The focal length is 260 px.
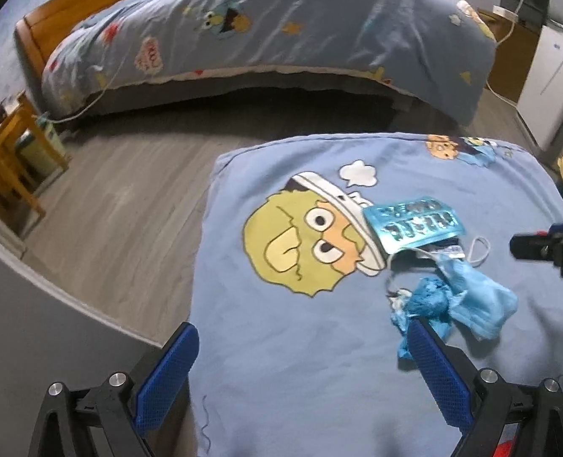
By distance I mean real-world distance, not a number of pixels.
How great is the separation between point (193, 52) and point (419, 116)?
26.18 inches

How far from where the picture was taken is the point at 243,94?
921mm

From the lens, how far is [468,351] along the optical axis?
162mm

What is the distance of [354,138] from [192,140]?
2.042 ft

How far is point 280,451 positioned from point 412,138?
0.390 m

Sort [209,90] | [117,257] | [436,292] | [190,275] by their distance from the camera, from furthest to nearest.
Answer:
[209,90]
[117,257]
[190,275]
[436,292]

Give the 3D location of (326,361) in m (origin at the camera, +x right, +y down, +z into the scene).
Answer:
(0.034, 0.103, 0.180)

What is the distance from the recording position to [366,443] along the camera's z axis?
0.136 metres

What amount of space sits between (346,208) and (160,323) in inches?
16.28

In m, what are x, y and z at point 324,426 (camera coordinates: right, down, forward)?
(0.029, 0.147, 0.150)

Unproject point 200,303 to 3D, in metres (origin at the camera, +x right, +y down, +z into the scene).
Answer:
(-0.078, 0.069, 0.229)

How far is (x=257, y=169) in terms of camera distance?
0.989ft

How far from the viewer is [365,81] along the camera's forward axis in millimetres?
543

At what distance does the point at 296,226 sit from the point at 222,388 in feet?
0.541

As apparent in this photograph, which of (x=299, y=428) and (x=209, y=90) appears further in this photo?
(x=209, y=90)

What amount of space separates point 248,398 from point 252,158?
0.263m

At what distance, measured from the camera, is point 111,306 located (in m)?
0.480

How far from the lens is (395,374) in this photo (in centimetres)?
16.6

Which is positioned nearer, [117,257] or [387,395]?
[387,395]

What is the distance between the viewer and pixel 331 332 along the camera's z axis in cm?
19.3

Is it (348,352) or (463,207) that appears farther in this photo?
(463,207)

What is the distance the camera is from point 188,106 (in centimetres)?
93.9

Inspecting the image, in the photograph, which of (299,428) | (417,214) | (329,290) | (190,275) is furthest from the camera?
(190,275)
